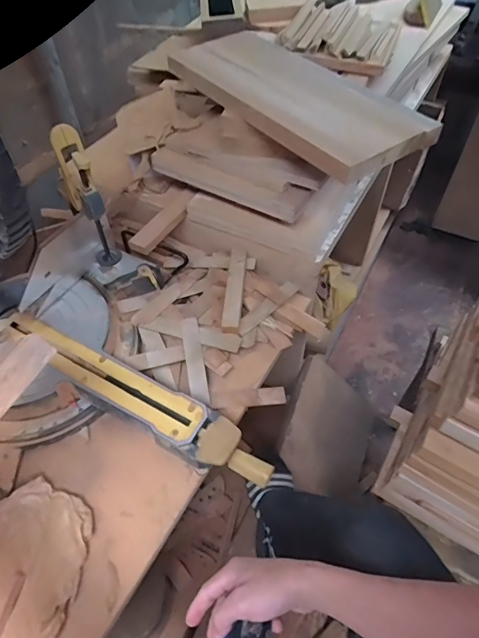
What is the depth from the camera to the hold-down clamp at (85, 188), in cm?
75.2
